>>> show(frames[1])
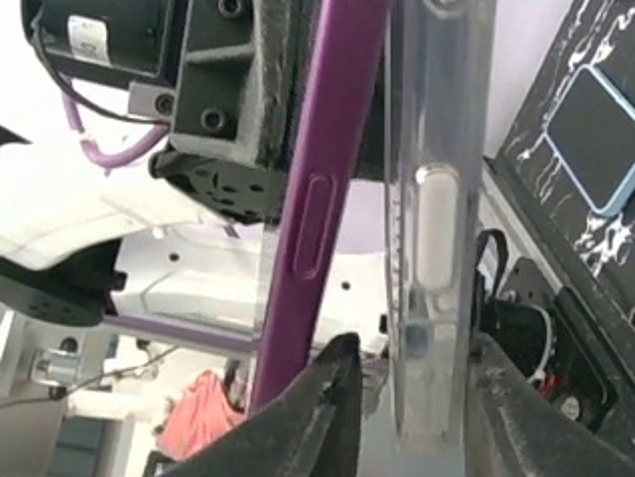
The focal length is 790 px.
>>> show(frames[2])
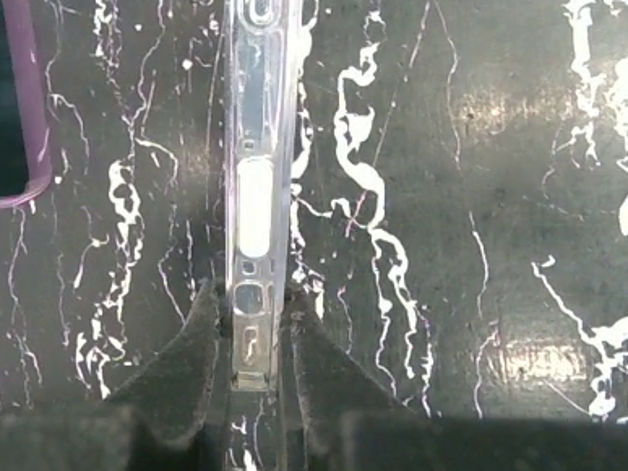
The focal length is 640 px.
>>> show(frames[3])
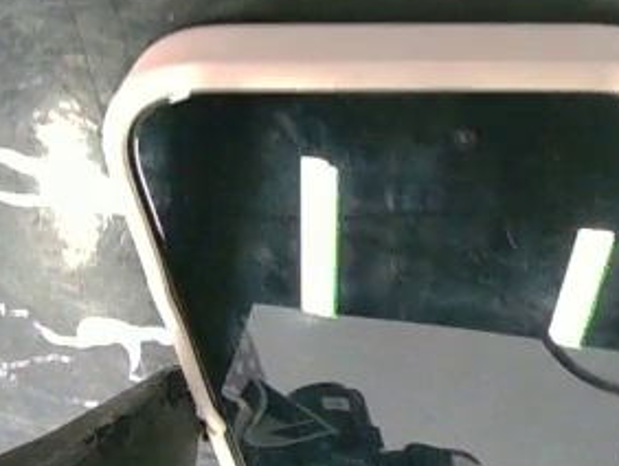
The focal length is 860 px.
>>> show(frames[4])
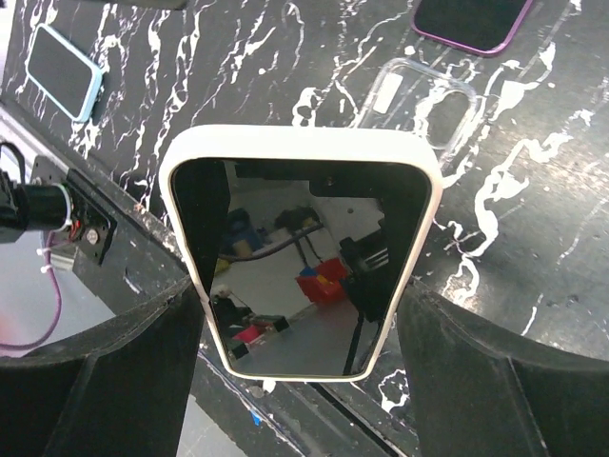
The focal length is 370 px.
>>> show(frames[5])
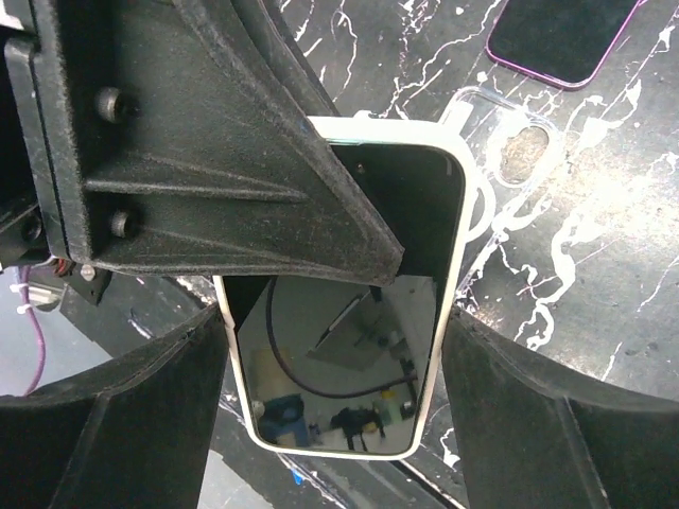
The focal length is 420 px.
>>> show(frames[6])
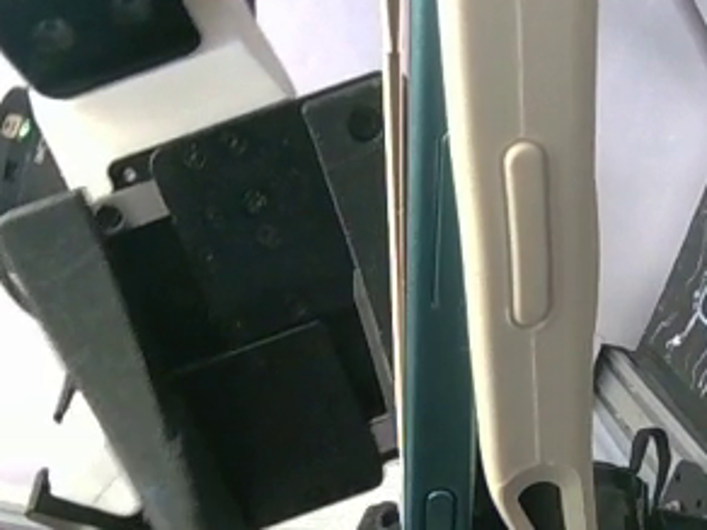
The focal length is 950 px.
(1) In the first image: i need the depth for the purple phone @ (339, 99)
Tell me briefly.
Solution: I'd estimate 10.1 cm.
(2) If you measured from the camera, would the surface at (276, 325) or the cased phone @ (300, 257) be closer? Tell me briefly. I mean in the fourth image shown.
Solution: Should be the cased phone @ (300, 257).
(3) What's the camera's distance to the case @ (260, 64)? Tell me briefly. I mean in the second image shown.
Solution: I'd estimate 10.8 cm.
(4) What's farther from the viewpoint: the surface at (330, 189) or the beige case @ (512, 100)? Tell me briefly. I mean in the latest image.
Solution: The surface at (330, 189) is the more distant one.
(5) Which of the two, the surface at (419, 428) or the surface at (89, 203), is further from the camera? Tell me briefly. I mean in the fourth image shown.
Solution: The surface at (89, 203) is farther.
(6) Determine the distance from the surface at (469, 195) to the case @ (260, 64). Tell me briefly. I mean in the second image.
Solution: Approximately 23.9 cm.
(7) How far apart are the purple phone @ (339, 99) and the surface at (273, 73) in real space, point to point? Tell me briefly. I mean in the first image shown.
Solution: The distance is about 5.2 cm.
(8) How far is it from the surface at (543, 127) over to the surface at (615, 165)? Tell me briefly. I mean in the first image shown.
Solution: The distance is about 15.6 cm.
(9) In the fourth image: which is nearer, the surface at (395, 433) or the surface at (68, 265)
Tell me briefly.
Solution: The surface at (395, 433) is closest.
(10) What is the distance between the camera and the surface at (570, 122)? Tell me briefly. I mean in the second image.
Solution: I'd estimate 30.8 cm.
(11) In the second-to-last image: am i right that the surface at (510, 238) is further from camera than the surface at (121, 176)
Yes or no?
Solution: Yes
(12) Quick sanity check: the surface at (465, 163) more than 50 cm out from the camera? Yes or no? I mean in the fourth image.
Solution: No
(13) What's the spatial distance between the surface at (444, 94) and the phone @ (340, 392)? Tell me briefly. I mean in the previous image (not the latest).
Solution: Around 22.8 cm, point to point.
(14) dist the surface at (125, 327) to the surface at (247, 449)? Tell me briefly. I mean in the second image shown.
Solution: The distance is about 11.7 cm.
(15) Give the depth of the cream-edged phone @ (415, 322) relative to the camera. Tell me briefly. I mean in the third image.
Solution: It's about 12.7 cm away.
